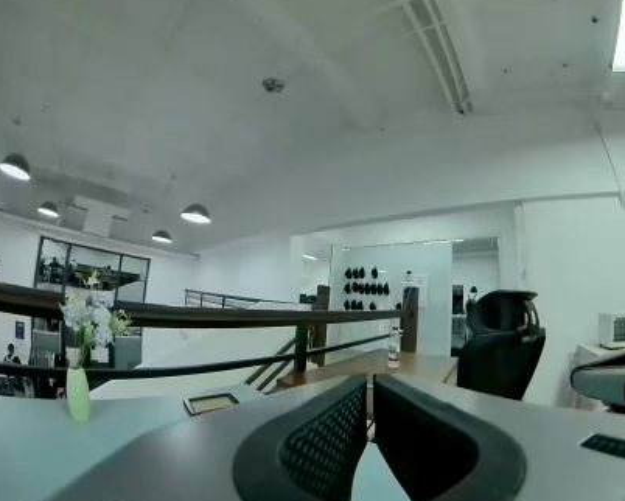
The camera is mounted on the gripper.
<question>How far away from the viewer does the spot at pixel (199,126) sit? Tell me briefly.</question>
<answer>The depth of the spot at pixel (199,126) is 3.35 meters.</answer>
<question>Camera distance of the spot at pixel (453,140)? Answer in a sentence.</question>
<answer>From the look of it, the spot at pixel (453,140) is 2.38 meters from the camera.</answer>
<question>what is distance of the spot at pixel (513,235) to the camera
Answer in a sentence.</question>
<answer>The camera is separated from the spot at pixel (513,235) by 3.11 meters.</answer>
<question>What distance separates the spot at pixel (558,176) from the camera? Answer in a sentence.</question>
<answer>The spot at pixel (558,176) is at a depth of 1.46 meters.</answer>
